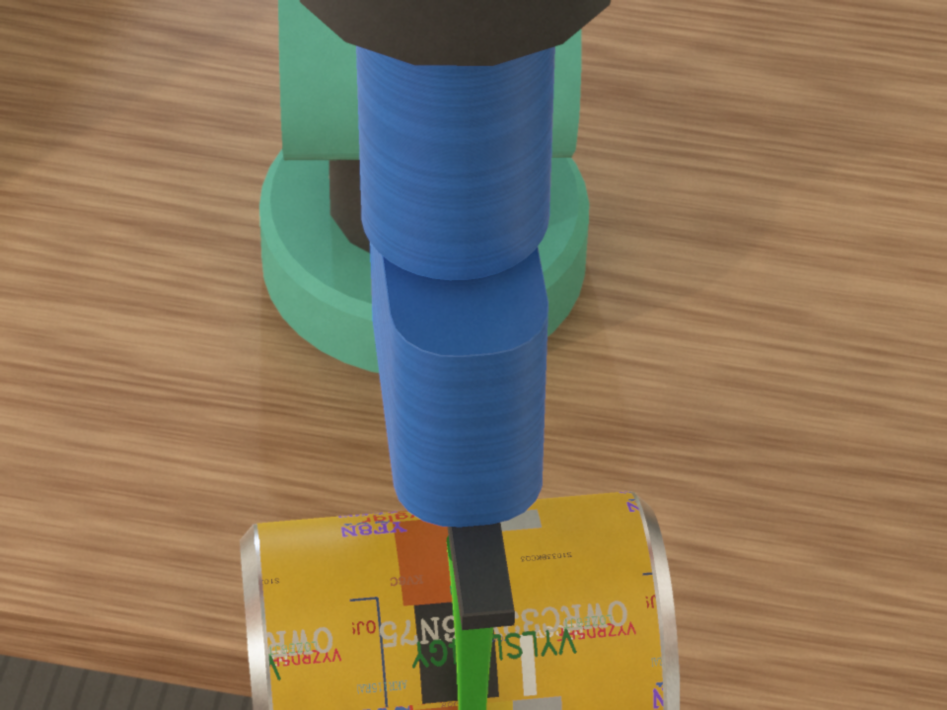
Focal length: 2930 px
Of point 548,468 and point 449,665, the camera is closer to point 449,665.
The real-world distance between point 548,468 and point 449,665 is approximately 27.9cm.
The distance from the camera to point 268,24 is 117.0cm.
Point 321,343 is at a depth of 104.6cm.
